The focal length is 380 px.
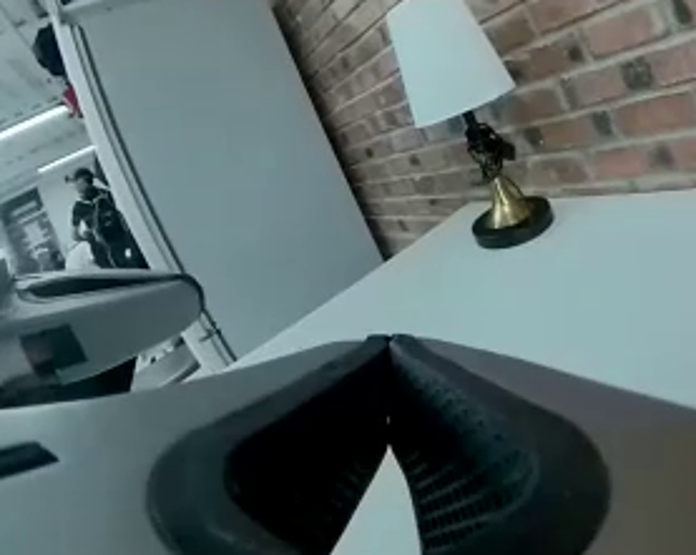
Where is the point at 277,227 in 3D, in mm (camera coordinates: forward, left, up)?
(986, 183, 125)

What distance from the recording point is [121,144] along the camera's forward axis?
800mm

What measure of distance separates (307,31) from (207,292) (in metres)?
0.752

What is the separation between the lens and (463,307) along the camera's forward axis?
47.8cm

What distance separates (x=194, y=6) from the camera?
78.5 cm

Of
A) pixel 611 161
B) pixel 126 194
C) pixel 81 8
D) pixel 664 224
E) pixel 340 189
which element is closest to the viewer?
pixel 664 224

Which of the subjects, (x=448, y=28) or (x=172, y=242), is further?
(x=172, y=242)

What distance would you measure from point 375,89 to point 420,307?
55.6cm

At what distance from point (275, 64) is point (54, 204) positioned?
2828 mm

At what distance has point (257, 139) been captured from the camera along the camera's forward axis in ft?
3.020

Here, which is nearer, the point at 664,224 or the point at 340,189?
the point at 664,224

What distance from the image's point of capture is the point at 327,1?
2.461 feet

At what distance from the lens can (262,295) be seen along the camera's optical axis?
100.5cm

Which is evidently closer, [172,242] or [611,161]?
[611,161]

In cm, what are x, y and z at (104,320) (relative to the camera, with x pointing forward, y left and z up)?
(16.0, 10.6, -2.4)

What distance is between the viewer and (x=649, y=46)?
313 mm

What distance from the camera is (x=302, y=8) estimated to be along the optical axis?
33.78 inches

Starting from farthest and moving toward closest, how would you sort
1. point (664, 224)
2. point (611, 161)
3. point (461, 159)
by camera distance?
point (461, 159) → point (611, 161) → point (664, 224)

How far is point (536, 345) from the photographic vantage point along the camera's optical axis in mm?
360

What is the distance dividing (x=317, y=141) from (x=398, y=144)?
0.803 feet

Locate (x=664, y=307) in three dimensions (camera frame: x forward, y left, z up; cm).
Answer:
(29.2, -28.4, -4.8)

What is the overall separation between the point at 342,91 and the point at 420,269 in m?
0.589

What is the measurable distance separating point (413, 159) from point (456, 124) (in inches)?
7.54
